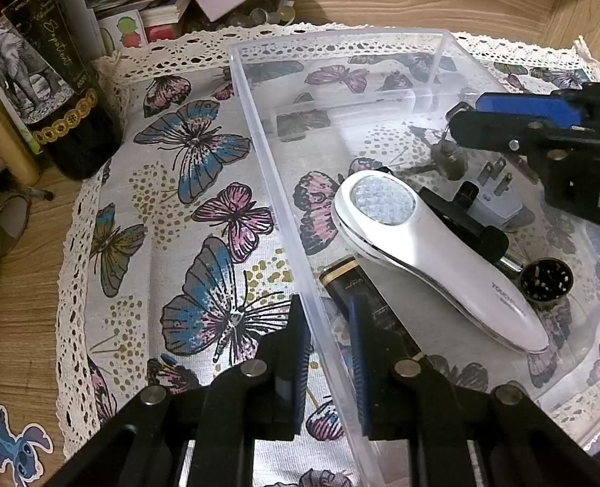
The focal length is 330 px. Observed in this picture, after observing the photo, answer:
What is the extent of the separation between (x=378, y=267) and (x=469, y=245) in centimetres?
5.3

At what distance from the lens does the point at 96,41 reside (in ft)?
0.630

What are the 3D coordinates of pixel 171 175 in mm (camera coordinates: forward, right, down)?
(219, -92, -47)

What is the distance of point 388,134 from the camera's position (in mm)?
236

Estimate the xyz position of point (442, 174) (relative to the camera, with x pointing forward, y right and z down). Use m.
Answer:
(0.215, 0.101, -0.049)

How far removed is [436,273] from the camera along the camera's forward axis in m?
0.153

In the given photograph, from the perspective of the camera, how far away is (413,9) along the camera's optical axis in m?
0.324

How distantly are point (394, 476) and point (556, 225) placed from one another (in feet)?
0.678

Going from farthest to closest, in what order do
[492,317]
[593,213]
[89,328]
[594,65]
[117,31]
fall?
1. [594,65]
2. [117,31]
3. [89,328]
4. [492,317]
5. [593,213]

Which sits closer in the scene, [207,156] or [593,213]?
[593,213]

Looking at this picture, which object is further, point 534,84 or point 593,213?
point 534,84

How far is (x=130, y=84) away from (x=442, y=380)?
12.09 inches

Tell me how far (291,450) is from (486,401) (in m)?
0.106

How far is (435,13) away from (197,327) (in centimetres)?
44.3

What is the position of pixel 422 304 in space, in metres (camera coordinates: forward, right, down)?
(0.172, 0.067, 0.034)

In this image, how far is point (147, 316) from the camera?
0.170m

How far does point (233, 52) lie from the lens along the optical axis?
0.554 feet

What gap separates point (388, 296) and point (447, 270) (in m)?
0.037

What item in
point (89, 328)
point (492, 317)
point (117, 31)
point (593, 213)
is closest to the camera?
point (593, 213)

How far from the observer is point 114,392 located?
0.151m

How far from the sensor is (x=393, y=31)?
0.182 m

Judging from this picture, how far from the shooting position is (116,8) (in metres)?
0.181
